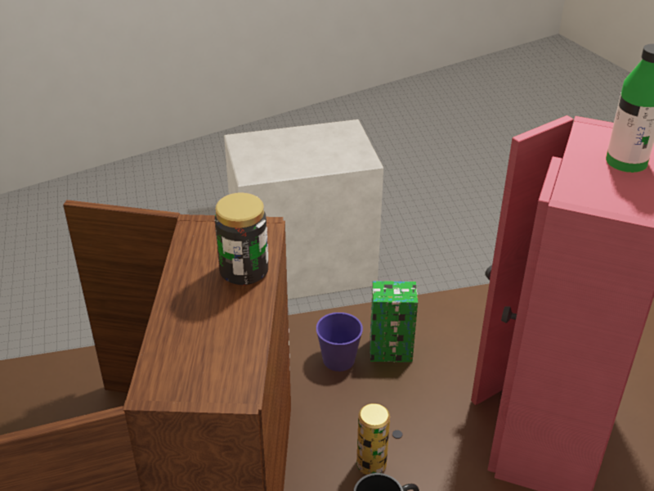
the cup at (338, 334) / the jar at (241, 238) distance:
2.0 feet
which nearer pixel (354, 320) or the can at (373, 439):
The can at (373, 439)
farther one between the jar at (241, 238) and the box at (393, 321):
The box
